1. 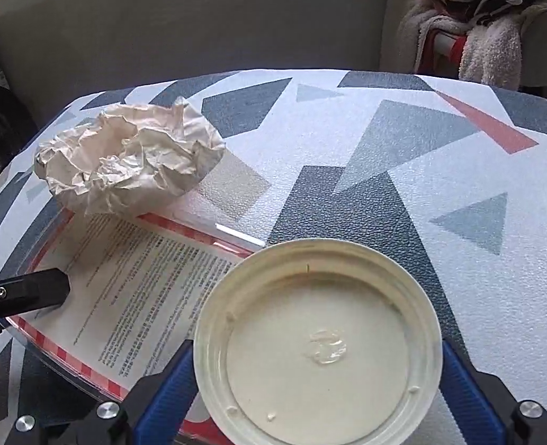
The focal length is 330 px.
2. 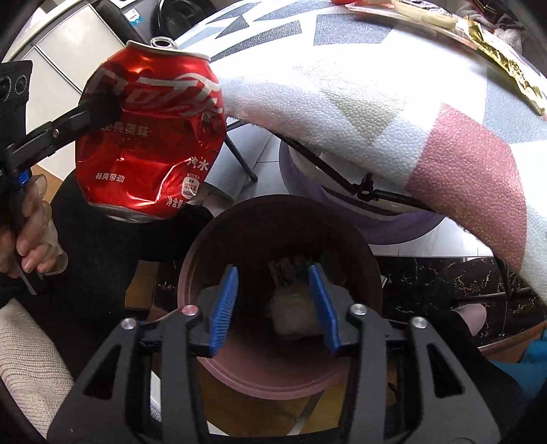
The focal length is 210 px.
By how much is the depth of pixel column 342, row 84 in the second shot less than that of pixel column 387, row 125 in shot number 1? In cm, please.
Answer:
16.0 centimeters.
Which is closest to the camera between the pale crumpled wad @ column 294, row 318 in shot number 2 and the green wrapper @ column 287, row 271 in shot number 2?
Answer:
The pale crumpled wad.
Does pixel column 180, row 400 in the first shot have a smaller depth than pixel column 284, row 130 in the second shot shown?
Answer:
Yep.
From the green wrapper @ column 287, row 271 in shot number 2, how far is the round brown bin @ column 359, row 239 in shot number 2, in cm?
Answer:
20.4 centimeters.
